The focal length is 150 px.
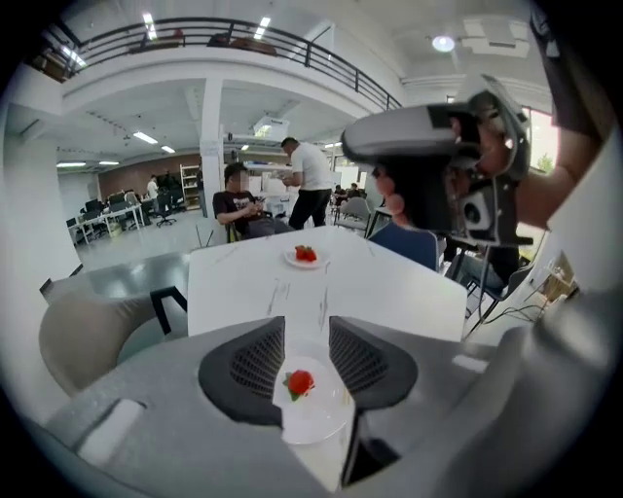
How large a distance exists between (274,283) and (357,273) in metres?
0.245

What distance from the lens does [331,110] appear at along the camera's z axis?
217.8cm

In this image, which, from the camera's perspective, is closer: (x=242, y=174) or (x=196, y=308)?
(x=196, y=308)

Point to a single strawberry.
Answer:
(299, 381)

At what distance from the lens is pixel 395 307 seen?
0.312m

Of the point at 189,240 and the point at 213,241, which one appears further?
the point at 189,240

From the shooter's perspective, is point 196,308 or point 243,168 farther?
point 243,168

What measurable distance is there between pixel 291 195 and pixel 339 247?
214.3 cm

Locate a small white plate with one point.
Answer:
[317,417]

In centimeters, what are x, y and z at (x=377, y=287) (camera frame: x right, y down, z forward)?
(18.6, 11.3, 37.9)

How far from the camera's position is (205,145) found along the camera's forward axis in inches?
54.49

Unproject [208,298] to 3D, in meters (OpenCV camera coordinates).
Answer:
(-0.244, 0.124, 0.303)

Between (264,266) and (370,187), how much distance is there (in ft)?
18.366

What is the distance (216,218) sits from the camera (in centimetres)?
111.0

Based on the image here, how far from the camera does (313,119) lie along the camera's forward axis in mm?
2919

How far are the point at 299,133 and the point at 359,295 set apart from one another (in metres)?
5.317

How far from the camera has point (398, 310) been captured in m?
0.303

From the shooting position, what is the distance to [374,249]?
58.6cm

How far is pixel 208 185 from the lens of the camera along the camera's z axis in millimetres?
1618
